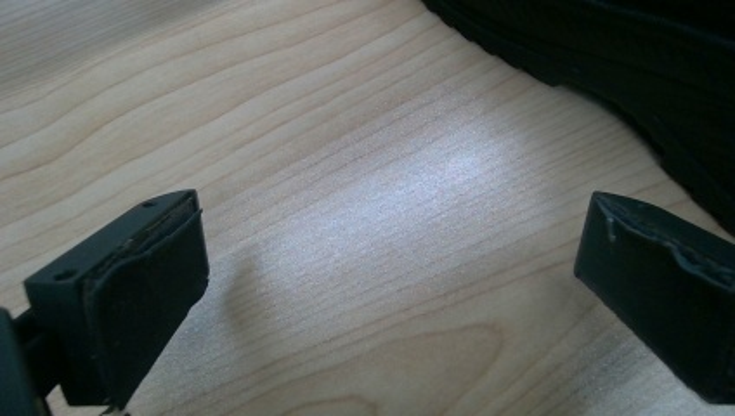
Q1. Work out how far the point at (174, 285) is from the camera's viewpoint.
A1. about 3.0 inches

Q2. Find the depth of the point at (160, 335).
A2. about 2.8 inches

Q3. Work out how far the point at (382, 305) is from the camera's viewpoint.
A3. about 4.1 inches

